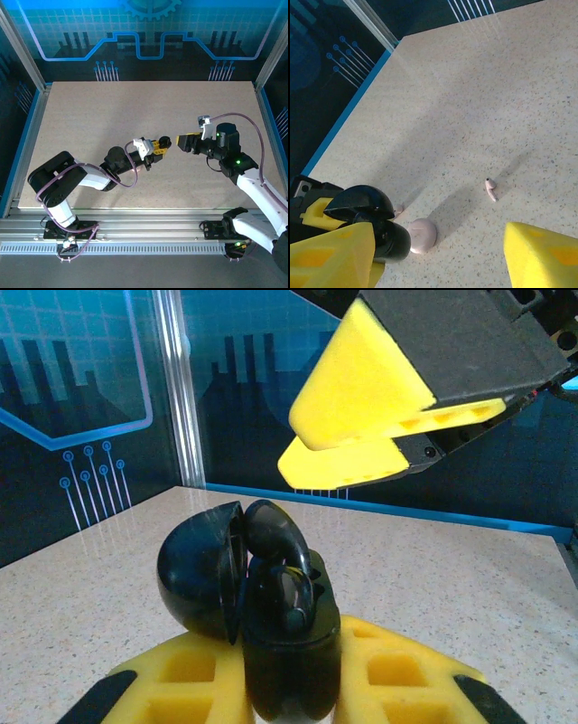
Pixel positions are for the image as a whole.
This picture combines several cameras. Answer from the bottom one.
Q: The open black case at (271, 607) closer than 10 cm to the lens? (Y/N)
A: Y
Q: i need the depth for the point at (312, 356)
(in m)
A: 0.617 m
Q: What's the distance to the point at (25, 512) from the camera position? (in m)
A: 0.514 m
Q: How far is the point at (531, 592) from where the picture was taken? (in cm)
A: 38.7 cm
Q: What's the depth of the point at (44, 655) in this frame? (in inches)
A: 13.2 in
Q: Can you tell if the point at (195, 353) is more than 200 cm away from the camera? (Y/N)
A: N
